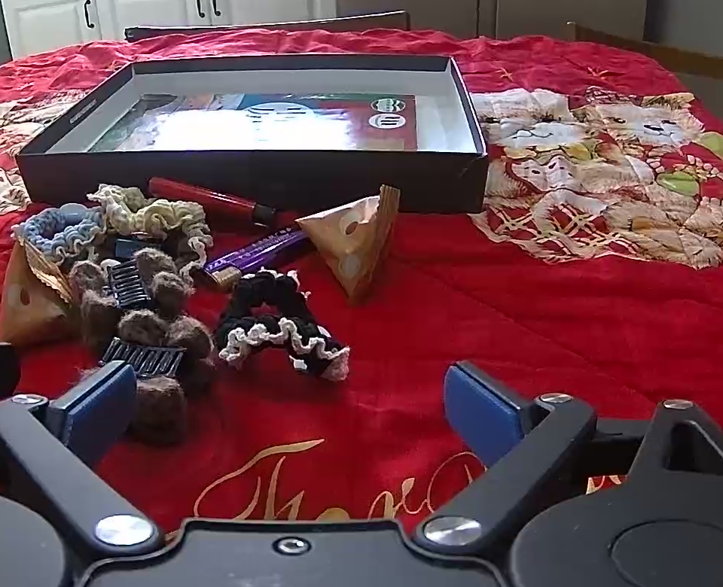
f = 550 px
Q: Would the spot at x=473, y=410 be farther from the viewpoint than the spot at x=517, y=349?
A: no
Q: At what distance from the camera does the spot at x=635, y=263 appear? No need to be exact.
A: 30cm
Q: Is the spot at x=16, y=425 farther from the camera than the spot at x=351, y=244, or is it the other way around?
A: the spot at x=351, y=244
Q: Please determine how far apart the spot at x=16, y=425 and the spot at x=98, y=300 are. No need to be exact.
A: 17cm
